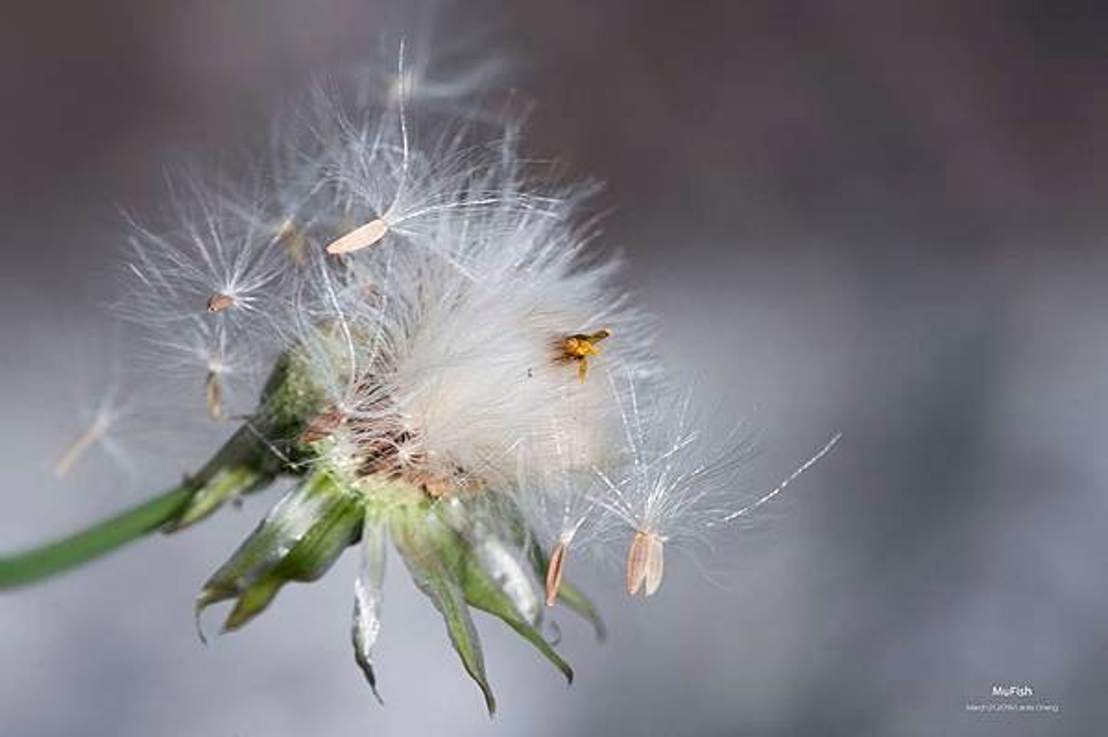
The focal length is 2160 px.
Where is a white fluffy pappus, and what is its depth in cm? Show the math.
Location: (444, 331)
Edges: (178, 187), (743, 514)
Apparent size = sqrt((743 - 178)**2 + (514 - 187)**2) = 653 px
True size ~ 3.2 cm
Depth = focal length * true size / apparent size = 2160 * 3.2 / 653 = 10.6 cm
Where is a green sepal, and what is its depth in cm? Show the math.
Location: (442, 582)
Edges: (409, 507), (495, 710)
Apparent size = sqrt((495 - 409)**2 + (710 - 507)**2) = 220 px
True size ~ 1.1 cm
Depth = focal length * true size / apparent size = 2160 * 1.1 / 220 = 10.8 cm
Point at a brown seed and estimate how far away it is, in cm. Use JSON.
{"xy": [554, 573], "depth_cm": 10.1}
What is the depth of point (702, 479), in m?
0.106
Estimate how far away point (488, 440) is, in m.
0.103
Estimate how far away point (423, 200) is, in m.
0.106
